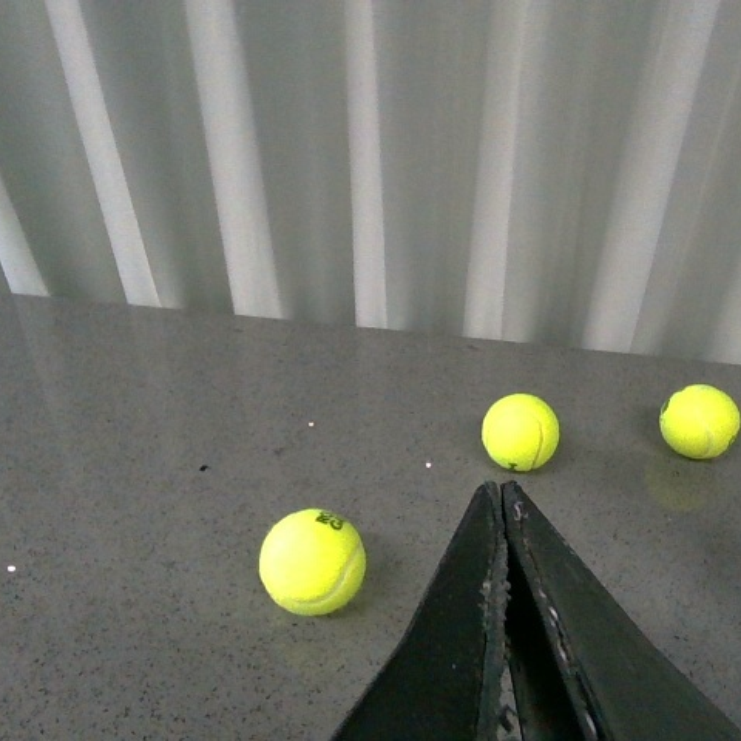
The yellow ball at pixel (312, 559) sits 0.368 m from the camera.
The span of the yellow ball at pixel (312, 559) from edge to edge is 0.064 m.
